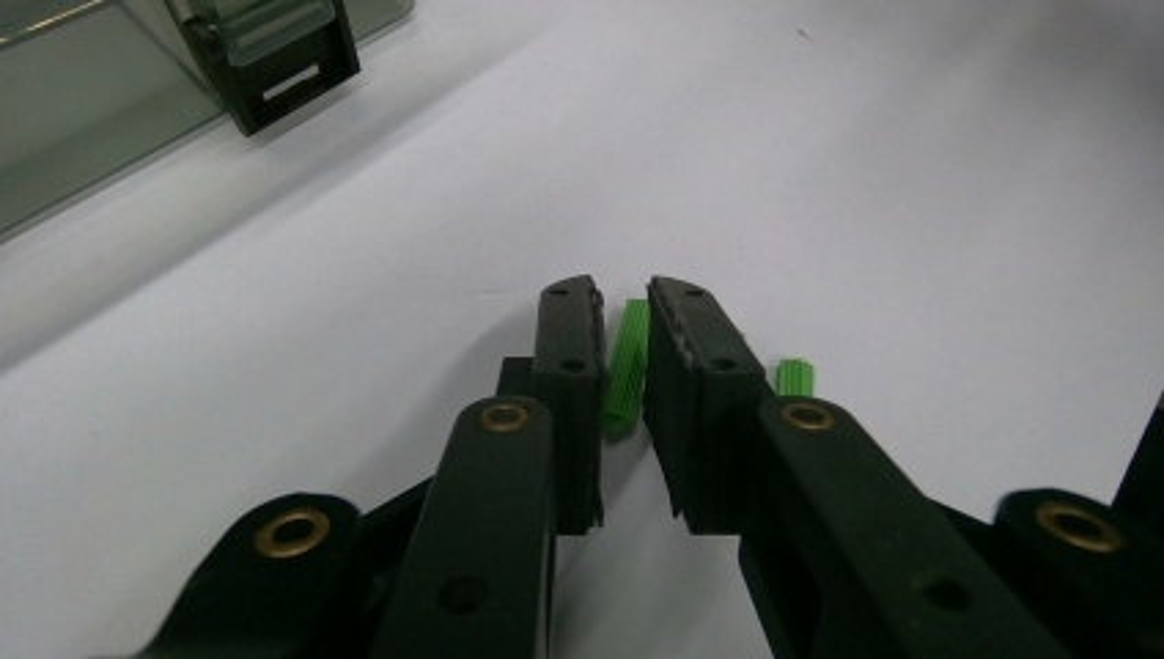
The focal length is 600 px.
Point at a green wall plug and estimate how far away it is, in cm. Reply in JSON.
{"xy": [624, 363], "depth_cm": 10.3}
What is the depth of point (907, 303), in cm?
13.3
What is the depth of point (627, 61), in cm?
14.6
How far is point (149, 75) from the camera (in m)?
0.100
